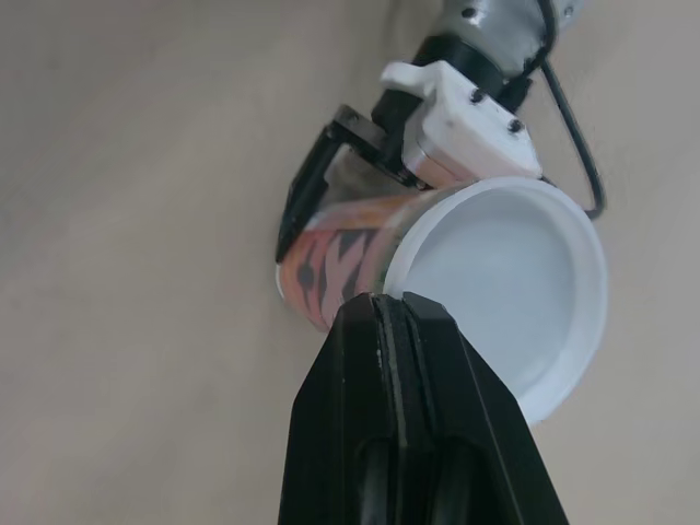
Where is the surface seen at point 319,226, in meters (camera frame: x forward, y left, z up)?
(0.181, 0.013, 0.015)

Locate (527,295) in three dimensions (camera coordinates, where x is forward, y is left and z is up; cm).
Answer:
(12.8, -5.3, -1.0)

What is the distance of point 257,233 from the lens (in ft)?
0.764

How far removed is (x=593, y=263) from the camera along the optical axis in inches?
4.71

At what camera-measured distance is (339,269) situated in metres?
0.134

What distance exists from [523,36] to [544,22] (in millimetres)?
12

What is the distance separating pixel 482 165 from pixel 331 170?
4.20 inches

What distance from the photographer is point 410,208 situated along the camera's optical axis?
4.46 inches

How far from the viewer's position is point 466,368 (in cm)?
6.7

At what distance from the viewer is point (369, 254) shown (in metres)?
0.114

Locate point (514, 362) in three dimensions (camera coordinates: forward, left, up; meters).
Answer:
(0.125, -0.048, -0.029)

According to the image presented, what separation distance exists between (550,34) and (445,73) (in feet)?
0.255

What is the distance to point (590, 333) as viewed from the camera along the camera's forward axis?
123 mm

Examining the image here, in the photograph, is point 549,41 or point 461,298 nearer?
point 461,298

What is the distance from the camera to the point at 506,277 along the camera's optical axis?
12.7 centimetres

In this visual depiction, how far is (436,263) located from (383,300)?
0.042 m

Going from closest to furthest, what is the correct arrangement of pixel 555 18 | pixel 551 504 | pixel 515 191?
pixel 551 504 < pixel 515 191 < pixel 555 18

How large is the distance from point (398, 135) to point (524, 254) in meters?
0.093

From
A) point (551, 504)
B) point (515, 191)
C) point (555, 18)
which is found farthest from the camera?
point (555, 18)

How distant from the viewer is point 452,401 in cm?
6.1

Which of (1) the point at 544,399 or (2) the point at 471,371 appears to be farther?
(1) the point at 544,399

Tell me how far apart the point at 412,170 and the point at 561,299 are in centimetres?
7.3

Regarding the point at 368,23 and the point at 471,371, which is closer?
the point at 471,371
